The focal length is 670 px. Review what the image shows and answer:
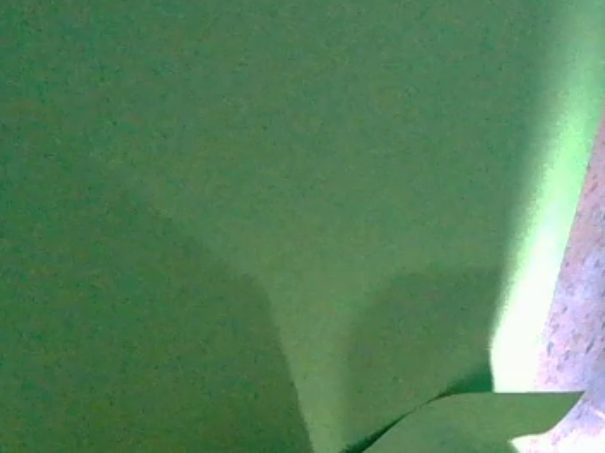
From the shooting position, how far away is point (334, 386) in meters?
0.081

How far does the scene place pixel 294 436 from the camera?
0.080 metres

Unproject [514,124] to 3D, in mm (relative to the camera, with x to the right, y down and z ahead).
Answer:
(27, -13, 85)

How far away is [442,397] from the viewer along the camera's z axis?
10.2 cm

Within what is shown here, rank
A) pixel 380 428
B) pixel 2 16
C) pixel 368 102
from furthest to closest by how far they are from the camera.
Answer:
1. pixel 380 428
2. pixel 368 102
3. pixel 2 16

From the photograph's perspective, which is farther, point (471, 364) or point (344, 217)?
point (471, 364)

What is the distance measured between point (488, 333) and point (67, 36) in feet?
0.263

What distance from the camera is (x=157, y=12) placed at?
0.048 m

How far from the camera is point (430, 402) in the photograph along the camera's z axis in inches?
3.92

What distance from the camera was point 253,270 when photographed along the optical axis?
0.064m

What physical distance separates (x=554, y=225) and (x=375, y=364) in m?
0.040

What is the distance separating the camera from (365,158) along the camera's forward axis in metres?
0.069

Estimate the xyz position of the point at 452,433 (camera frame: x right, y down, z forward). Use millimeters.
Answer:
(25, 34, 107)

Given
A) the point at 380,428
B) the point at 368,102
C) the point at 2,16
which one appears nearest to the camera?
the point at 2,16

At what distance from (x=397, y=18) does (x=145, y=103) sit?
0.088 ft

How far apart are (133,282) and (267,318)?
1.7 centimetres

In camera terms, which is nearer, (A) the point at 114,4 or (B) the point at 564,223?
(A) the point at 114,4

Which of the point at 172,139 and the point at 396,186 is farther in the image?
the point at 396,186

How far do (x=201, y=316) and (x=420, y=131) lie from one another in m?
0.031

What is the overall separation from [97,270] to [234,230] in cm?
1.3

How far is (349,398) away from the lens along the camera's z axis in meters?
0.085

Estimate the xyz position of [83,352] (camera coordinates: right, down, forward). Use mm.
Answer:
(-18, 10, 54)

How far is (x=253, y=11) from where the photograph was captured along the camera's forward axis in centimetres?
5.3
